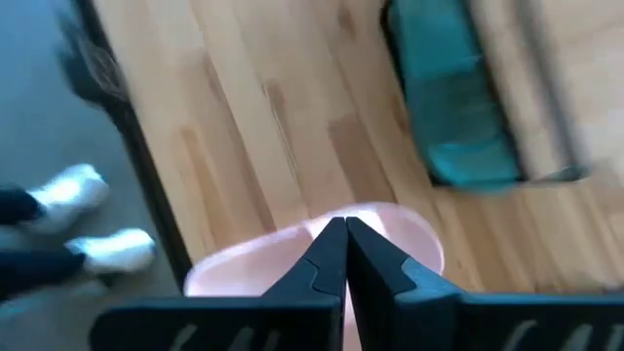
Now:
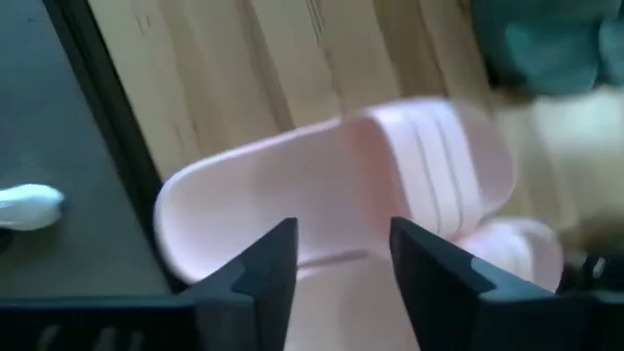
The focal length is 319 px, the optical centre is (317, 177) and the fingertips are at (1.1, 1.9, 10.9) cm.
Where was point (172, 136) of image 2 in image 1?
[200, 238]
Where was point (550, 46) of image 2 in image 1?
[470, 159]
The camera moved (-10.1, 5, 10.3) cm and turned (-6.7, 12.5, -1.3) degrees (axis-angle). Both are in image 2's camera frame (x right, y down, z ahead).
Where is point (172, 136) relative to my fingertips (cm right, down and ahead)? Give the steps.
Same point in image 1: (200, 238)
Lens distortion: small
With the camera's turn undone = (200, 238) rotated by (6.7, -12.5, 1.3) degrees = (114, 201)
Disparity in y = 201 - 136 = 65 px
Pixels from centre = 201 - 177 = 24 px
Depth = (focal length · move down - pixels from centre · move ahead) / disparity = (319 · 5 - 24 · 10.3) / 65 = (1595 - 247.2) / 65 = 1347.8 / 65 = 20.7 cm
Right of the camera = (x - centre x) · depth / focal length = (172 - 317) · 20.7 / 319 = -9.4 cm
Down from the camera = (y - centre y) · depth / focal length = (136 - 177) · 20.7 / 319 = -2.7 cm
From the fingertips = (right, down, depth) - fingertips = (-9.4, -2.7, 20.7) - (1.1, 1.9, 10.9) = (-10.5, -4.6, 9.8) cm
Between the fingers? no
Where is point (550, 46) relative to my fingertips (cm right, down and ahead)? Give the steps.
Same point in image 1: (470, 159)
Lens distortion: small
With the camera's turn undone = (470, 159) rotated by (6.7, -12.5, 1.3) degrees = (393, 126)
Disparity in x = 393 - 550 = -157 px
Pixels from centre = 393 - 317 = 76 px
Depth = (focal length · move right - pixels from centre · move ahead) / disparity = (319 · (-10.1) - 76 · 10.3) / (-157) = (-3221.9 - 782.8) / (-157) = -4004.7 / (-157) = 25.5 cm
Right of the camera ≈ 18.9 cm
Down from the camera ≈ -10.6 cm
From the fingertips = (right, down, depth) - fingertips = (18.9, -10.6, 25.5) - (1.1, 1.9, 10.9) = (17.8, -12.5, 14.6) cm
Between the fingers? no
